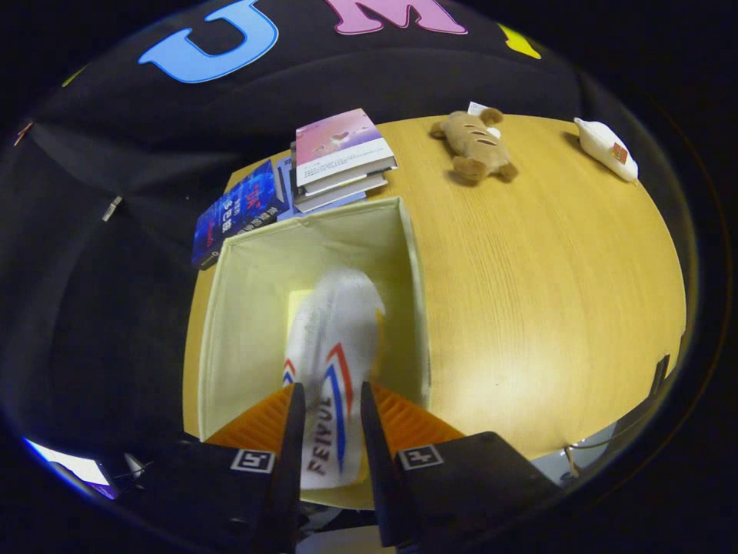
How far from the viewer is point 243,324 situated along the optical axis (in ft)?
0.840

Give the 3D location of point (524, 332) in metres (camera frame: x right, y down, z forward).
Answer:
(0.207, 0.078, 0.279)

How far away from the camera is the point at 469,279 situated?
1.088 ft

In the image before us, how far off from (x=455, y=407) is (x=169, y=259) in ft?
3.308

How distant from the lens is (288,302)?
361 mm

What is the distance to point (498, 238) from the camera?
1.133ft

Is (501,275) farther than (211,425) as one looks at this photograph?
Yes

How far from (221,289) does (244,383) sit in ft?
0.413

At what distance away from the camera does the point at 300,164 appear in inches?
15.40

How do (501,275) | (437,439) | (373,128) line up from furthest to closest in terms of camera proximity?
1. (373,128)
2. (501,275)
3. (437,439)

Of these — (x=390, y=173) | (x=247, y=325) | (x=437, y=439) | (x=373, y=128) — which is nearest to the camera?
(x=437, y=439)

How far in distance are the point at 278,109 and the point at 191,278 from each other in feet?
2.476

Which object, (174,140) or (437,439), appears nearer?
(437,439)

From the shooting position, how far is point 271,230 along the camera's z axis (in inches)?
9.41

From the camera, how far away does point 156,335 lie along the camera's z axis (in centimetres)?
59.4

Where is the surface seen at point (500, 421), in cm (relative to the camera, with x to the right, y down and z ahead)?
(17.4, 20.0, 23.5)

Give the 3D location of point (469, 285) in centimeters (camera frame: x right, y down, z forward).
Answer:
(13.9, 1.1, 32.9)

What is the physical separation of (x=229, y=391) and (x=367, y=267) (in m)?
0.234

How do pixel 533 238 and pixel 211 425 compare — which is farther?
pixel 533 238

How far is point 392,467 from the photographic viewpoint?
2.46 inches

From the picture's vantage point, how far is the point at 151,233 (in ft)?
2.184

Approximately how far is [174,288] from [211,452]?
93.5 centimetres

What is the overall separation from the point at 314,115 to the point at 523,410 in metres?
0.827
